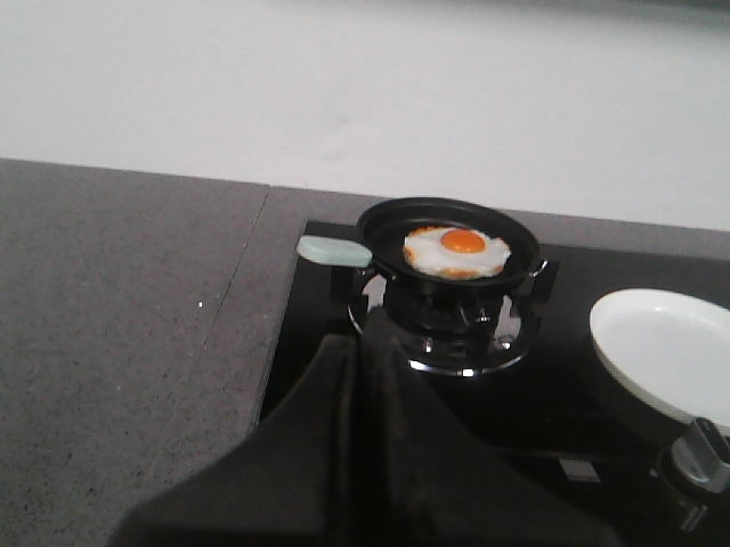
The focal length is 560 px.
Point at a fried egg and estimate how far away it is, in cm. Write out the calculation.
Pixel: (441, 251)
Edges: (404, 252), (510, 252)
Apparent span = 510 - 404 = 106 px
Real span ≈ 10.0 cm
Depth = focal length * real span / apparent span = 560 * 10.0 / 106 = 52.8 cm
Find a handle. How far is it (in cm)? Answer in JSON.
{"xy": [327, 251], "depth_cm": 40.3}
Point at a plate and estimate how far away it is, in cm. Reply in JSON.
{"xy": [659, 341], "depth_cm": 52.6}
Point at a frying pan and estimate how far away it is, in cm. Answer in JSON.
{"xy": [389, 221], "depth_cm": 54.9}
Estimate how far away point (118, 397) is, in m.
0.422
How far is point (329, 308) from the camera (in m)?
0.537
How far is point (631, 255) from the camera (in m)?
0.684
